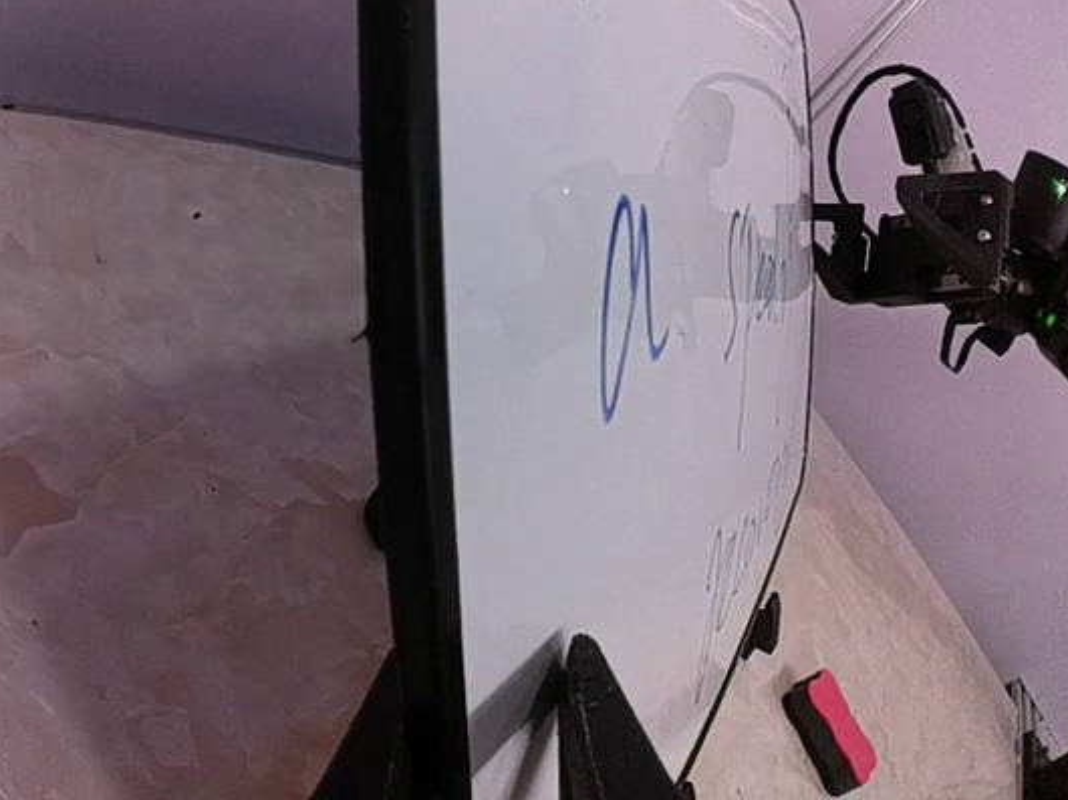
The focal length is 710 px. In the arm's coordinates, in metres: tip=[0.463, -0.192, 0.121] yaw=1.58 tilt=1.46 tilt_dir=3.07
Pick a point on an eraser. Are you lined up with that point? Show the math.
Eraser: pixel (843, 754)
Where the gripper would land if lowered vertically: (488, 669)
Offset right in the image ≈ 0.298 m
Offset up in the image ≈ 0.061 m (measured parallel to the ground, though from here the point appears below the landing spot)
Image right, in the arm's axes = (cos(yaw), sin(yaw)) = (cos(1.58), sin(1.58)) = (-0.009, 1.000)
Image up, in the arm's axes = (-sin(yaw), cos(yaw)) = (-1.000, -0.009)
Move = offset right * image right + offset up * image up = 0.298 * (-0.009, 1.000) + 0.061 * (-1.000, -0.009) = (-0.064, 0.297) m
Goal = tip + move = (0.463, -0.192) + (-0.064, 0.297) = (0.399, 0.105) m
Length of the move = sqrt((-0.064)^2 + 0.297^2) = 0.304 m
Lined up (within 0.02 m)? 0.304 >= 0.02, so no
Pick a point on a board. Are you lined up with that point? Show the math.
Board: pixel (587, 75)
Where the gripper would land if lowered vertically: (488, 669)
Offset right in the image ≈ -0.031 m (measured parallel to the ground, though from here the point appears right of the landing spot)
Offset up in the image ≈ 0.038 m
Image right, in the arm's axes = (cos(yaw), sin(yaw)) = (cos(1.58), sin(1.58)) = (-0.009, 1.000)
Image up, in the arm's axes = (-sin(yaw), cos(yaw)) = (-1.000, -0.009)
Move = offset right * image right + offset up * image up = -0.031 * (-0.009, 1.000) + 0.038 * (-1.000, -0.009) = (-0.038, -0.031) m
Goal = tip + move = (0.463, -0.192) + (-0.038, -0.031) = (0.425, -0.223) m
Length of the move = sqrt((-0.038)^2 + (-0.031)^2) = 0.049 m
Lined up (within 0.02 m)? 0.049 >= 0.02, so no
